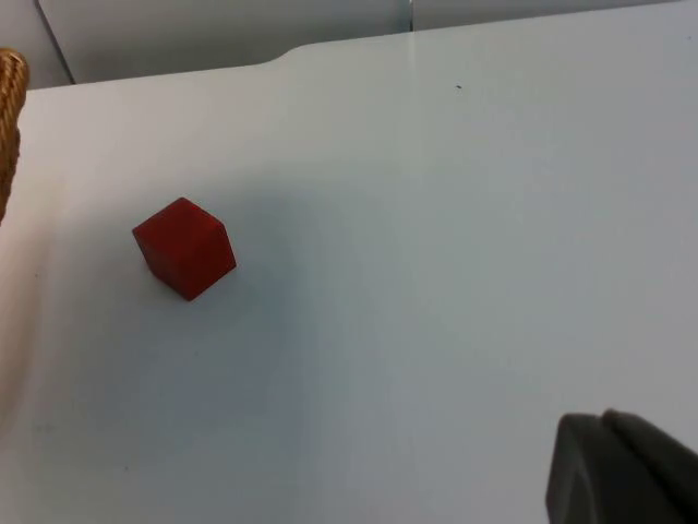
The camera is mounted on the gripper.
quick check: the cube at pixel (183, 247) or the spot at (278, 80) closer to cam?
The cube at pixel (183, 247)
Give me the depth of the spot at (532, 347). (in cm)
46.5 cm
I want to know how far the spot at (494, 500) is from the camera. (in cm)
39.7 cm
Estimate the distance that separates the spot at (532, 347) and the cube at pixel (183, 247). (in cm)
26.0 cm
Depth comparison between the spot at (287, 99) and the spot at (52, 349): which is farther?
The spot at (287, 99)
